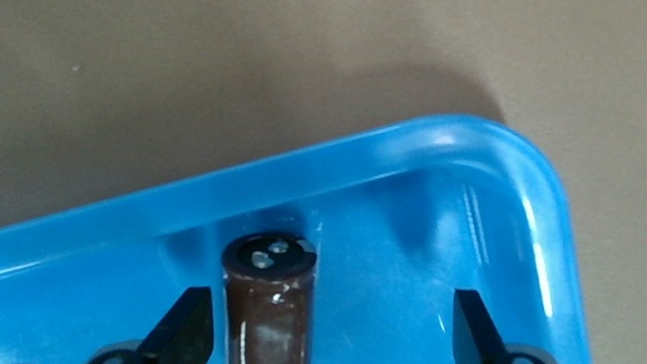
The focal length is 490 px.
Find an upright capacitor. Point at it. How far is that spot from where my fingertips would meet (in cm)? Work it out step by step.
Where the fingertips would meet: at (332, 322), depth ≈ 16.4 cm
Upright capacitor: at (266, 335), depth ≈ 14.8 cm
Ahead = object depth - fingertip depth = 14.8 - 16.4 = -1.6 cm
Right of the fingertips ≈ -1.9 cm
Down from the fingertips ≈ -0.2 cm
Distance = sqrt(ahead^2 + right^2 + down^2) = sqrt((-1.6)^2 + (-1.9)^2 + (-0.2)^2) = 2.5 cm
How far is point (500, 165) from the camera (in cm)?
13.0
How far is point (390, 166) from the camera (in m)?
0.128
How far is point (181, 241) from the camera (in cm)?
16.6
